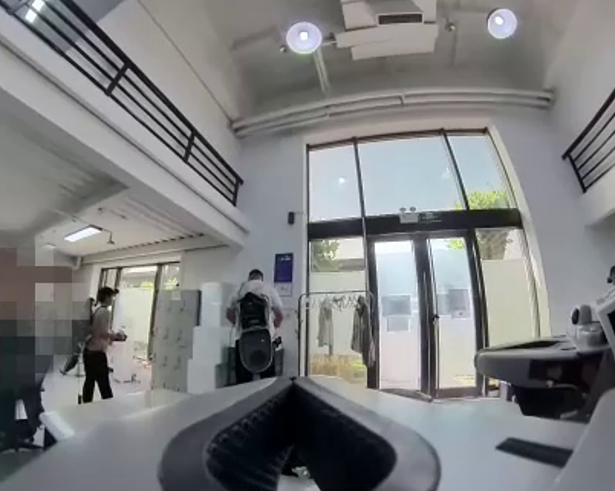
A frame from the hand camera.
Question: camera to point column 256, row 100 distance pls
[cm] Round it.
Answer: Approximately 455 cm.

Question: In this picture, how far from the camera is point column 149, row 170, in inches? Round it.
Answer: Maybe 75 in.

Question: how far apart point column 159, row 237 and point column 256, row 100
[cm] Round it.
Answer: The distance is about 352 cm.

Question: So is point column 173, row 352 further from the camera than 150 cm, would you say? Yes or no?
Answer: yes

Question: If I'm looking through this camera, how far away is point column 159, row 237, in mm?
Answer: Close to 3806 mm.

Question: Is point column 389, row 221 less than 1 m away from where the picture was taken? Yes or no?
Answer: no

